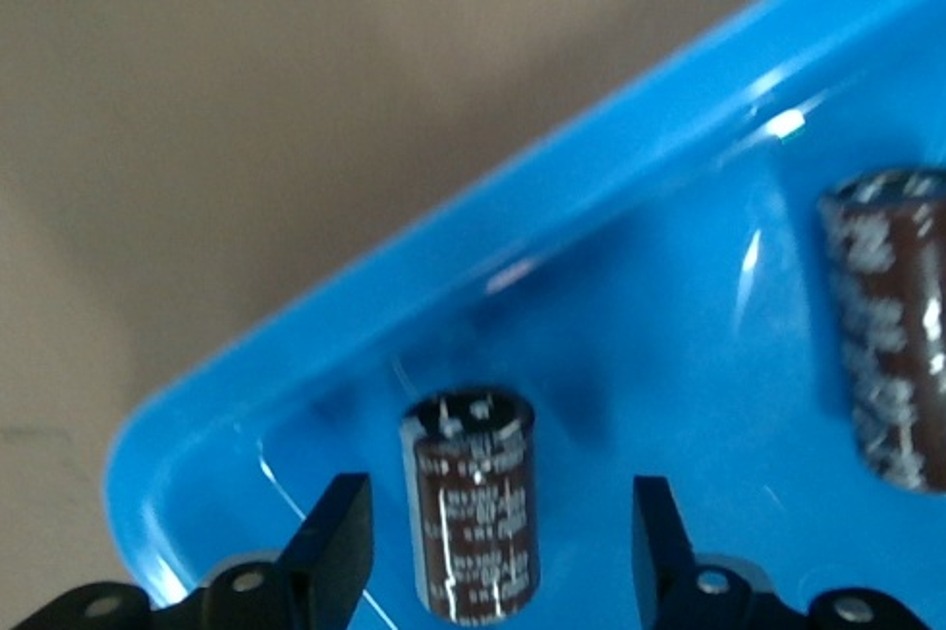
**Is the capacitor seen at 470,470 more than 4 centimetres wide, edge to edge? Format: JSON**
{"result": false}

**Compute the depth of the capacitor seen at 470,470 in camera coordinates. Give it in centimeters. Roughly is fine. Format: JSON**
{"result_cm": 16}

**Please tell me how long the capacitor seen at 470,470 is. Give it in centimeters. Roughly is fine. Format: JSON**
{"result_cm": 5}

